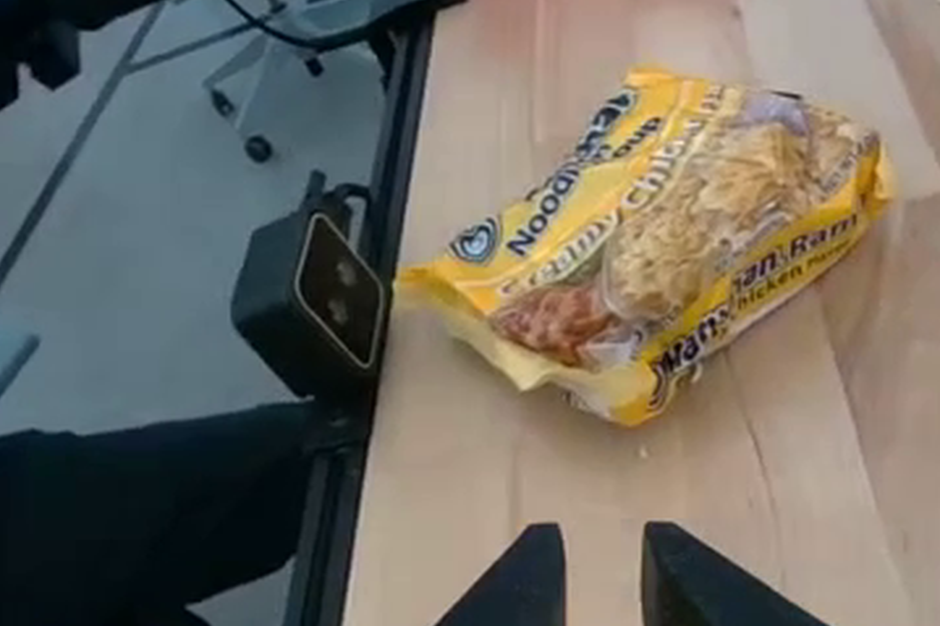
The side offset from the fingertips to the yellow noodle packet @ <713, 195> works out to 4.0 cm right.
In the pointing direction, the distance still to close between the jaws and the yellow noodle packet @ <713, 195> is 14.9 cm.
